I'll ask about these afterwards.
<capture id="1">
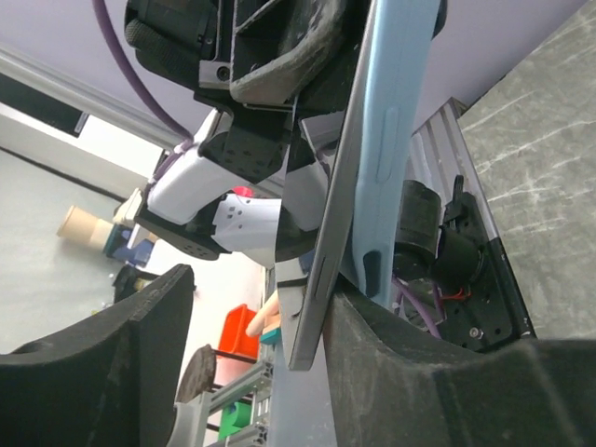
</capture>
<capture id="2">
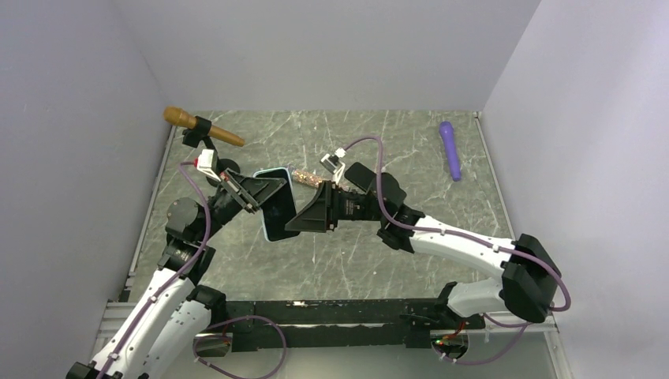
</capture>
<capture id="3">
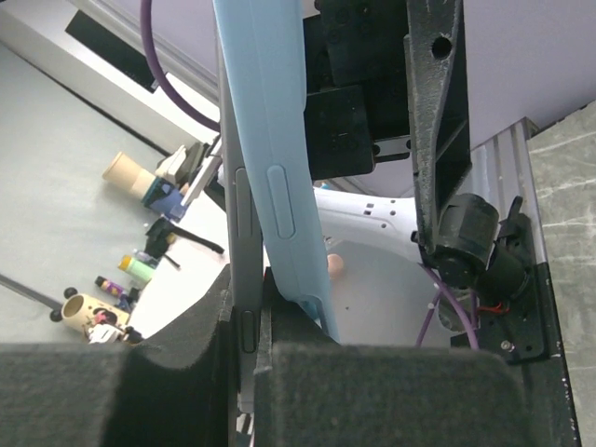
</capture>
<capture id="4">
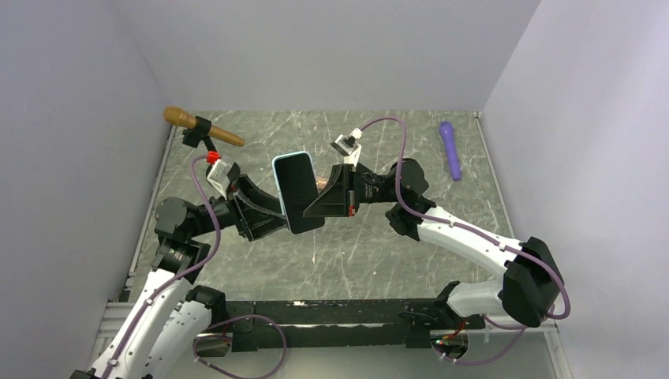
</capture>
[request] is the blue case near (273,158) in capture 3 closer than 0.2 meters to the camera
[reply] Yes.
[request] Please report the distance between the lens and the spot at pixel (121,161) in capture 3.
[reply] Looks like 2.806 meters.
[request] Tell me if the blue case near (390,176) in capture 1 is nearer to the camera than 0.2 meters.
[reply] Yes.
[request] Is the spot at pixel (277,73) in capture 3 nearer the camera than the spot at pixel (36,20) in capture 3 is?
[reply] Yes.
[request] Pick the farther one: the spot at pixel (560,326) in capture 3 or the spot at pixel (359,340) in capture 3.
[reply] The spot at pixel (359,340) in capture 3, I'd say.
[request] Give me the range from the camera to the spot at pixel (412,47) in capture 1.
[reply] It's roughly 0.079 meters from the lens.
